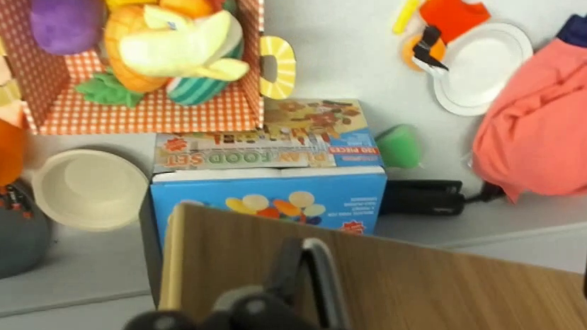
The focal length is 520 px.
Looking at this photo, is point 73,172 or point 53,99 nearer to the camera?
point 53,99

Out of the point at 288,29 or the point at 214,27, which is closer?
the point at 214,27

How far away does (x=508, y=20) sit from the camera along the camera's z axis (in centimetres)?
71.7

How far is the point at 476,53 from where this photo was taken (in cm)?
73.4

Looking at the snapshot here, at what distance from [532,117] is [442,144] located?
0.479ft

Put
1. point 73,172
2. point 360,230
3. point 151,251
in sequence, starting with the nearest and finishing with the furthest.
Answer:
point 151,251, point 360,230, point 73,172

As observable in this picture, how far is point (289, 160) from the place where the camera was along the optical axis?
24.97 inches

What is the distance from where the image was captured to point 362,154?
0.652 metres

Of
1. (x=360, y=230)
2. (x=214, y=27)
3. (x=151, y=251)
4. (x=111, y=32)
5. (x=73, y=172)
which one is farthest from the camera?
(x=73, y=172)

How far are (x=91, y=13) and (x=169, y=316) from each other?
54.8 centimetres

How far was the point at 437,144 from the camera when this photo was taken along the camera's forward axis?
83.5cm

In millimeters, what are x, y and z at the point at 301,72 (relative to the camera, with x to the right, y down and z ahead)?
(13, -128, 728)

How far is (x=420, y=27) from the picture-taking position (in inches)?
27.68

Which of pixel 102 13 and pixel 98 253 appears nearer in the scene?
pixel 102 13

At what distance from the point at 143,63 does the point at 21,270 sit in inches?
19.74

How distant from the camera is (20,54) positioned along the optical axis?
585 millimetres

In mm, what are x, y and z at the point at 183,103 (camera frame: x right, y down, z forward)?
(-130, -74, 641)

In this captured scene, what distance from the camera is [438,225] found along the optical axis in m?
0.864

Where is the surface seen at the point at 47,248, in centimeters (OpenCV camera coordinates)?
(-38.9, 13.4, 86.6)

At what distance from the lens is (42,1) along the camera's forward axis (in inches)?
22.28

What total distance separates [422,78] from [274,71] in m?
0.253

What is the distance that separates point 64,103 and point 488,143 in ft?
1.936

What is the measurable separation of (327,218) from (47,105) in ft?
1.175
